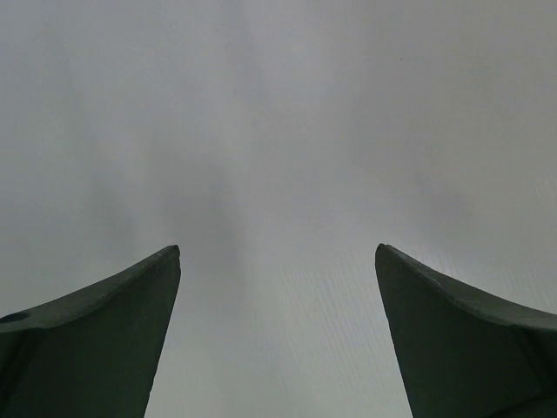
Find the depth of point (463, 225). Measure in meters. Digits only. 0.287
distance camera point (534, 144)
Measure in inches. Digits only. 11.5
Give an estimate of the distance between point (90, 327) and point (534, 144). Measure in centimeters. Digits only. 35.2
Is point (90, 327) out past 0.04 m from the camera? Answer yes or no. Yes
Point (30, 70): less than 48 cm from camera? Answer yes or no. Yes
